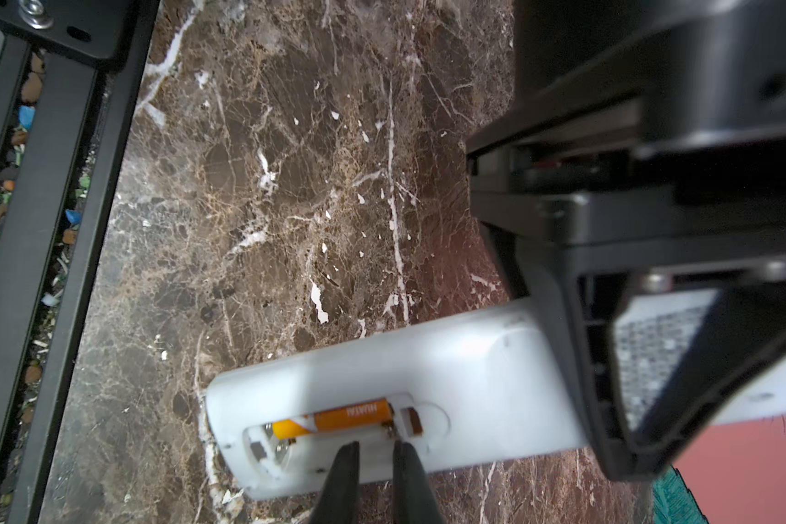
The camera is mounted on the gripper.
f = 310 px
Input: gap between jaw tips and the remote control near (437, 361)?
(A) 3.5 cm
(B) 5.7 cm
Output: (A) 3.5 cm
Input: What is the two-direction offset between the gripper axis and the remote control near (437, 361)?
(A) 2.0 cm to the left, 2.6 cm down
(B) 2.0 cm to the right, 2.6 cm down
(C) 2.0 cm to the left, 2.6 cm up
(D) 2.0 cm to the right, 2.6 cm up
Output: (D) 2.0 cm to the right, 2.6 cm up
